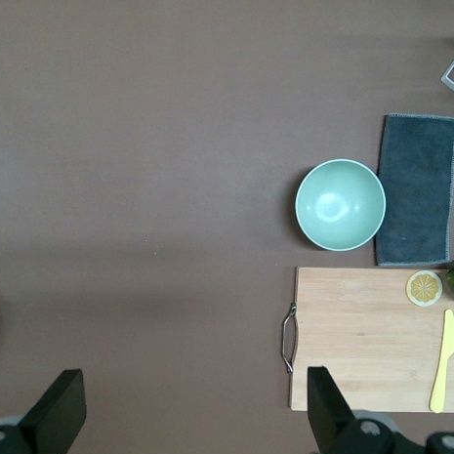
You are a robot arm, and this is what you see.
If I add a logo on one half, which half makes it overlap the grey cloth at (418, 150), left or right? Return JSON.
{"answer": "right"}
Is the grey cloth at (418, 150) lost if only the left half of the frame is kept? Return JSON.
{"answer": "yes"}
